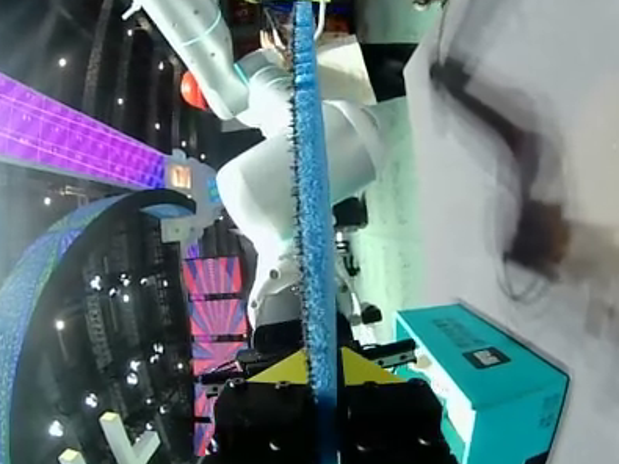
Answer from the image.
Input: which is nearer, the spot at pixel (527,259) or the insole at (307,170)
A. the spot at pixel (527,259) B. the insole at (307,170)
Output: B. the insole at (307,170)
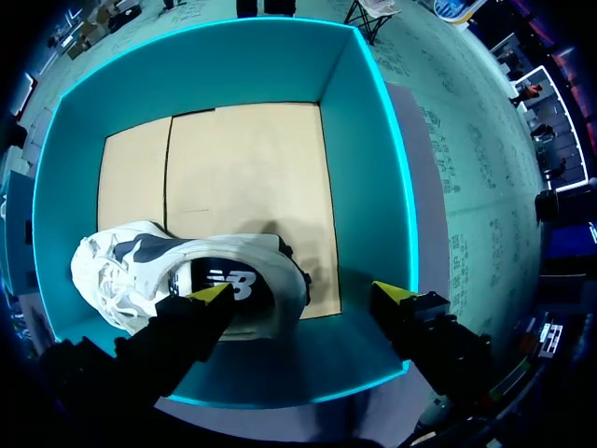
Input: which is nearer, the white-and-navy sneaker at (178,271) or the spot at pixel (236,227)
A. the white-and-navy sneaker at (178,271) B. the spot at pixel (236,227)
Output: A. the white-and-navy sneaker at (178,271)
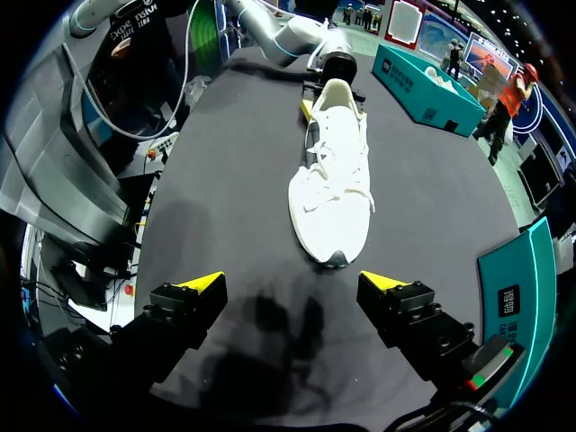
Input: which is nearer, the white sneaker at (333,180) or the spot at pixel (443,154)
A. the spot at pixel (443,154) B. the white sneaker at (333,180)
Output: B. the white sneaker at (333,180)
